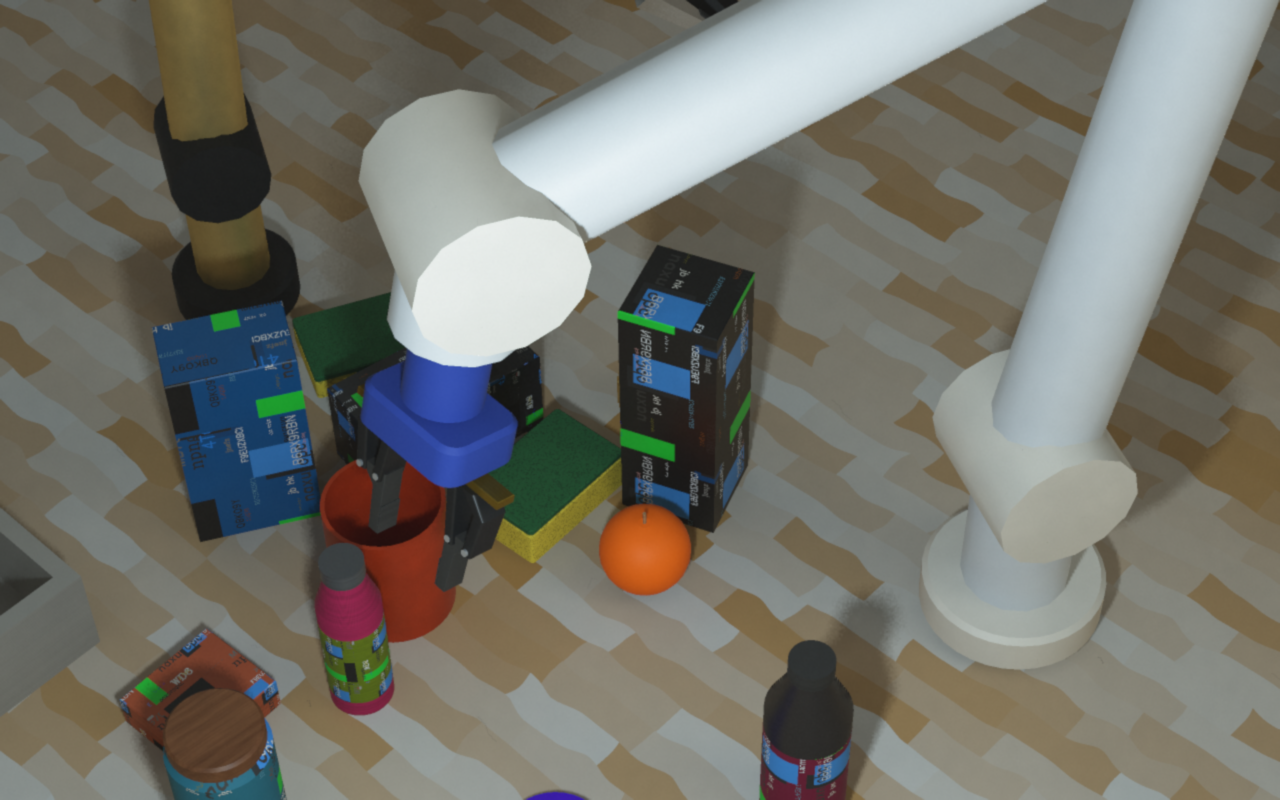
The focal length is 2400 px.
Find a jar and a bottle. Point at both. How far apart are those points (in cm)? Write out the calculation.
Jar: pixel (221, 749), depth ~ 147.7 cm
Bottle: pixel (806, 729), depth ~ 149.1 cm
Difference in the image plane ~ 36.1 cm
Depth difference = 149.1 - 147.7 = 1.4 cm
Straight-line distance = sqrt(difference in the image plane**2 + depth difference**2) = sqrt(36.1**2 + 1.4**2) = 36.1 cm
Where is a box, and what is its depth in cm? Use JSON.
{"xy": [685, 385], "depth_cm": 165.4}
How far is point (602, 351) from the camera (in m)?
1.885
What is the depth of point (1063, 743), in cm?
163.4
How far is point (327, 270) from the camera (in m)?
1.949
